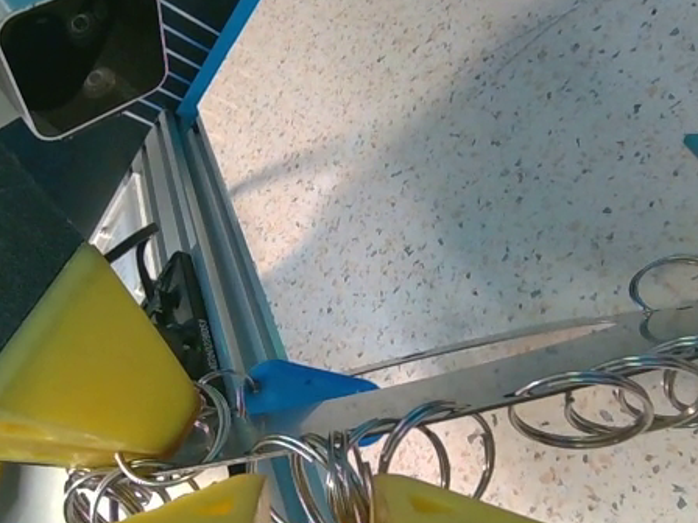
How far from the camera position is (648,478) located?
0.549 feet

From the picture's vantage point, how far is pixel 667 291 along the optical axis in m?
0.180

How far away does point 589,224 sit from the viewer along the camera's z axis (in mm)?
205

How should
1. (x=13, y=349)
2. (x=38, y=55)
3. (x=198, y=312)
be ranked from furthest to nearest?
(x=198, y=312) → (x=38, y=55) → (x=13, y=349)

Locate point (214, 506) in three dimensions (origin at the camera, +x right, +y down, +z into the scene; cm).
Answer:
(-1.8, 3.2, 7.8)

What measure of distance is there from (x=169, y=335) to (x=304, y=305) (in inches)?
4.47

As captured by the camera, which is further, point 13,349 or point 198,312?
point 198,312

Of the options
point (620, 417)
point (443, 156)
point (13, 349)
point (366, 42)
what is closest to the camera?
point (13, 349)

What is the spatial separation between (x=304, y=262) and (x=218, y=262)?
0.108 m

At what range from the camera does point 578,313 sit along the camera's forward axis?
0.198 metres

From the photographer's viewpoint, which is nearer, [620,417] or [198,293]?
[620,417]

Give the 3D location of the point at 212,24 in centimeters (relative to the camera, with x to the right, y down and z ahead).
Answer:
(-12.6, -21.9, 55.9)

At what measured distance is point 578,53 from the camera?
0.231 m

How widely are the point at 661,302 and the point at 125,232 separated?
487 mm

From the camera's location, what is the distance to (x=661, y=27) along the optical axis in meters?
0.208

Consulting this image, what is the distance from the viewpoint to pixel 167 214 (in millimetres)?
496

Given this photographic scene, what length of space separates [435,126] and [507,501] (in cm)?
16.1

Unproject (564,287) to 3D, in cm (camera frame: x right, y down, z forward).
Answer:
(7.1, 0.9, 20.5)

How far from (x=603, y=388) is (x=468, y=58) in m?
0.161

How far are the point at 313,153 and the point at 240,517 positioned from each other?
294 mm

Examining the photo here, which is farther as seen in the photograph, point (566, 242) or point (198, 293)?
point (198, 293)

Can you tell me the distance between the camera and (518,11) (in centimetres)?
26.2

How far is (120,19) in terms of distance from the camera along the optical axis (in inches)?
6.05
